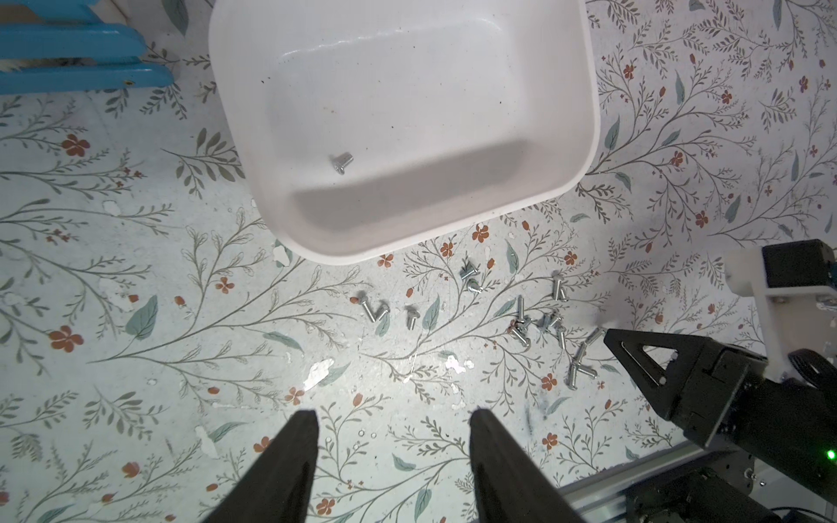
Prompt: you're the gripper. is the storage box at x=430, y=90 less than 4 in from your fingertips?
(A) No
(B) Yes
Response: A

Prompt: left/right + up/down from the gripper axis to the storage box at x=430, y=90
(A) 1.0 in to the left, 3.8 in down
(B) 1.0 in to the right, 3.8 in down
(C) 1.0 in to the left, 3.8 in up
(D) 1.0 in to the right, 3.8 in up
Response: D

